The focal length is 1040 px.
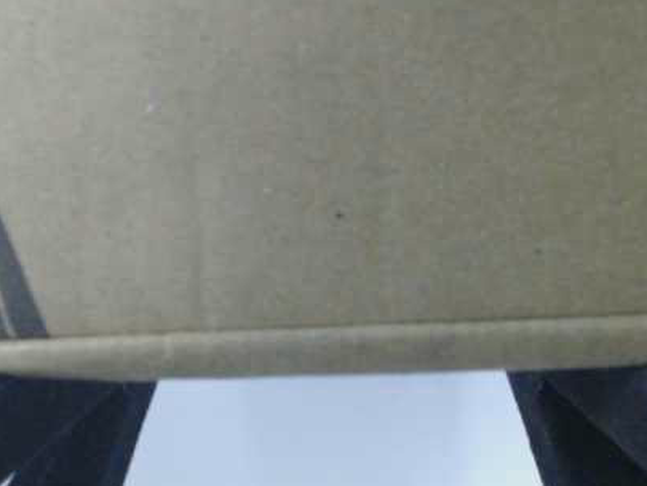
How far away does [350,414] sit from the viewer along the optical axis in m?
0.33

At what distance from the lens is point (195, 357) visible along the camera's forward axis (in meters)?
0.10

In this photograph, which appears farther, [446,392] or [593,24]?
[446,392]

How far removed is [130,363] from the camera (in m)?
0.10

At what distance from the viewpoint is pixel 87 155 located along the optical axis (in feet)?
0.30

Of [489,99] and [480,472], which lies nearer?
[489,99]

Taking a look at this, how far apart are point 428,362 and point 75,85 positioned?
1.59 inches

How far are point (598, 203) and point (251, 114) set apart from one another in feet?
0.10

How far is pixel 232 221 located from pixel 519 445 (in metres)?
0.25

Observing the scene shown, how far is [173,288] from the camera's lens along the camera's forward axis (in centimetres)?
9.6

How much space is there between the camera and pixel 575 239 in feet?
0.31

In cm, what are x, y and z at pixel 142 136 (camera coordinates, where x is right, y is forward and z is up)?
(-1.6, 9.1, 0.9)

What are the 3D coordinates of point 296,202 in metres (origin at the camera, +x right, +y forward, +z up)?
(-0.002, 0.093, 0.004)

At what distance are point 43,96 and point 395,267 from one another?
0.04 meters

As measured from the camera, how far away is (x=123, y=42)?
0.289 ft

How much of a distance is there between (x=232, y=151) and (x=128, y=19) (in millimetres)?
14

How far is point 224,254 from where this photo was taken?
0.10 meters

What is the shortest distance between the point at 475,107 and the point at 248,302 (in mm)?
27

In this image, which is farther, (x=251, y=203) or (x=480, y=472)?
(x=480, y=472)

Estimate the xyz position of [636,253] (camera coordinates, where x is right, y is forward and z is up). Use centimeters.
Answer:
(2.8, 9.4, -0.1)

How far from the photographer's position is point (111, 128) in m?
0.09
